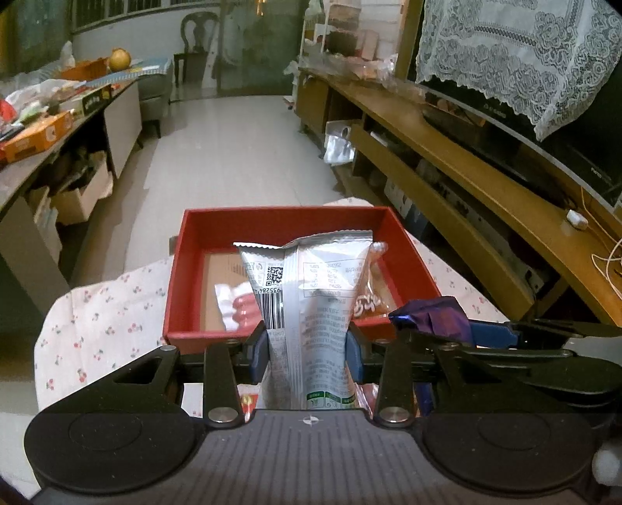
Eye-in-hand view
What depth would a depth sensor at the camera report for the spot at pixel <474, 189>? 16.3 inches
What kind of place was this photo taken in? It was taken in a room of a home, with a pale shiny floor and cluttered furniture along both sides.
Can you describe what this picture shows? A black gripper holds a silvery packet in front of a red open-topped box containing other items, in a living room with a long wooden TV stand on the right and a cluttered table on the left.
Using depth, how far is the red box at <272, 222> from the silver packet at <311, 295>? 10.4 inches
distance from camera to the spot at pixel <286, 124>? 65.5 inches
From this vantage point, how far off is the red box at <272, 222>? 15.0 inches
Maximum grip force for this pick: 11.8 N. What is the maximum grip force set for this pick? The maximum grip force is 11.8 N.
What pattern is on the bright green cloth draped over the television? The cloth over the television is white rather than bright green, and it has a lacy floral pattern.
